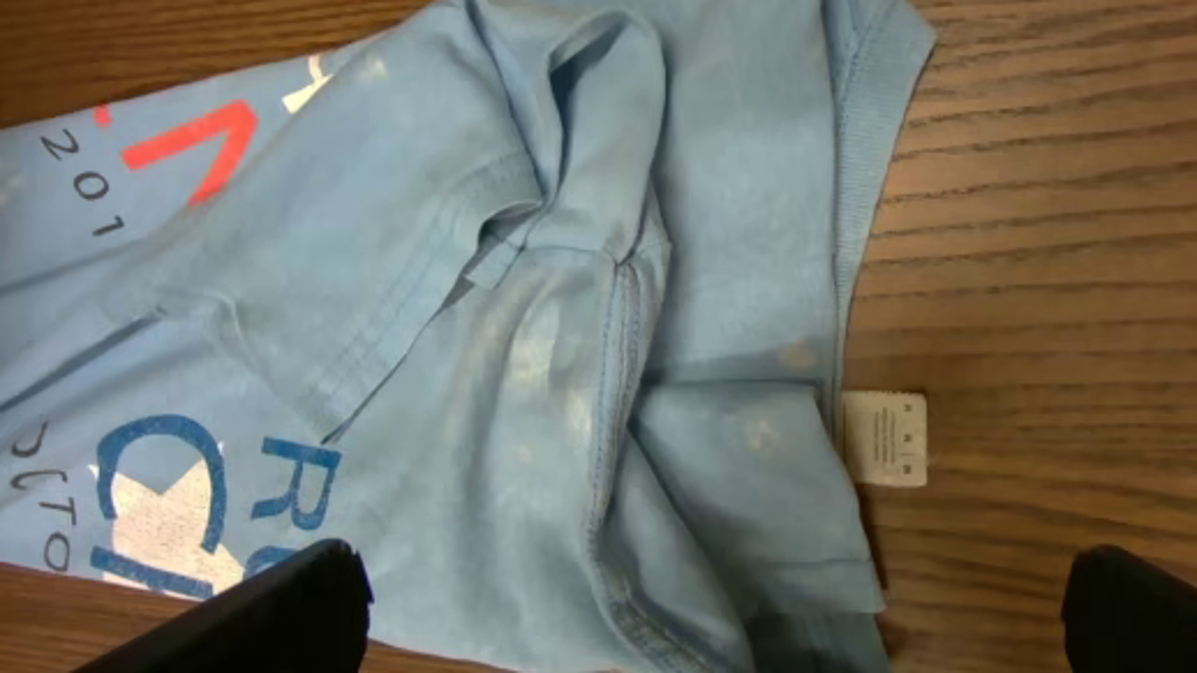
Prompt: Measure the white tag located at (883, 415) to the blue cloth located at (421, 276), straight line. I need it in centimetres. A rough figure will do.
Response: ~15 cm

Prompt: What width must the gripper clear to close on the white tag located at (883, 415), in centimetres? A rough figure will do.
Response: ~2 cm

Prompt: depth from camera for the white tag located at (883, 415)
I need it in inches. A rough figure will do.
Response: ~8 in

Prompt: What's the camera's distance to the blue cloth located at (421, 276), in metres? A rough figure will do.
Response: ~0.24 m

